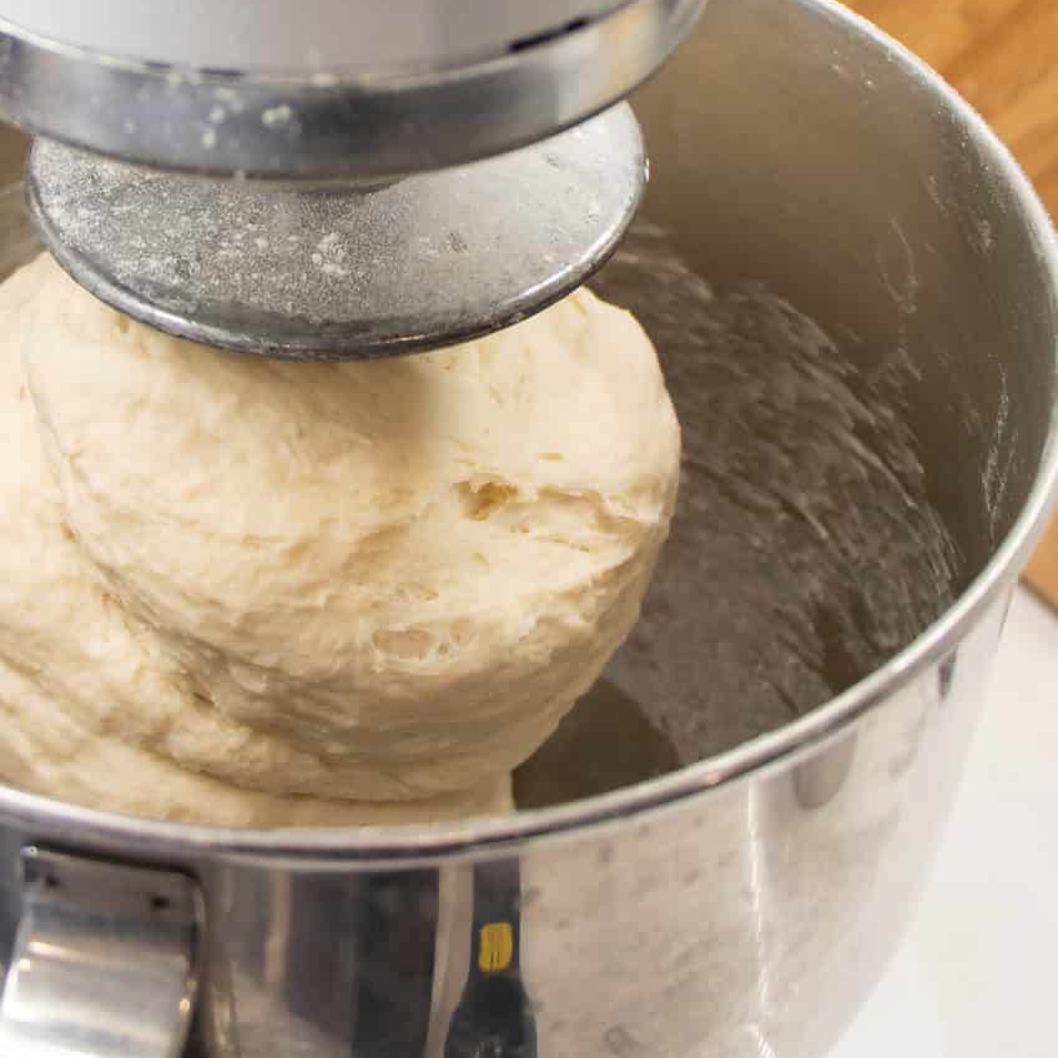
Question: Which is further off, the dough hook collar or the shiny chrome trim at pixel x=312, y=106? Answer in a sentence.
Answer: The dough hook collar lies farther out.

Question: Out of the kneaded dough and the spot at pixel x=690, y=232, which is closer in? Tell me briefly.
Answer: Should be the kneaded dough.

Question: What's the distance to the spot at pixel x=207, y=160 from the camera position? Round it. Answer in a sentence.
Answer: Its depth is about 30 centimeters.

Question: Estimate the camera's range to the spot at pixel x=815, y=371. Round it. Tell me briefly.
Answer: Approximately 51 centimeters.

